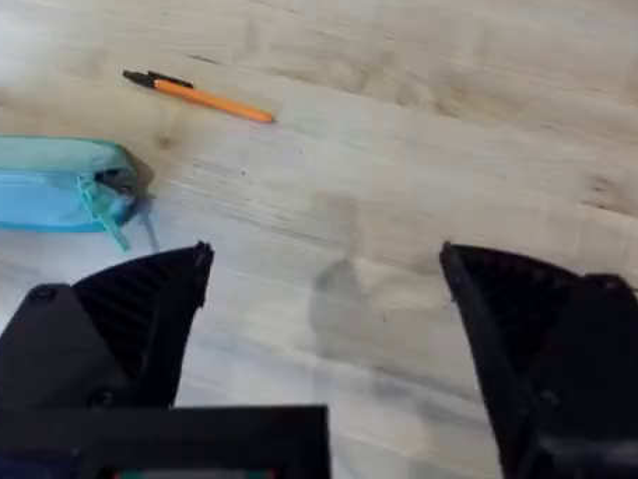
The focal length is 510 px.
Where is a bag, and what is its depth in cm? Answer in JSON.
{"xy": [2, 184], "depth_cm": 38.3}
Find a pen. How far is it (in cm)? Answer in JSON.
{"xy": [197, 95], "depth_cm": 46.2}
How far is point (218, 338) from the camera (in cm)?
44.3
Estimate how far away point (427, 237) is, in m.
0.431
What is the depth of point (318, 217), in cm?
44.4
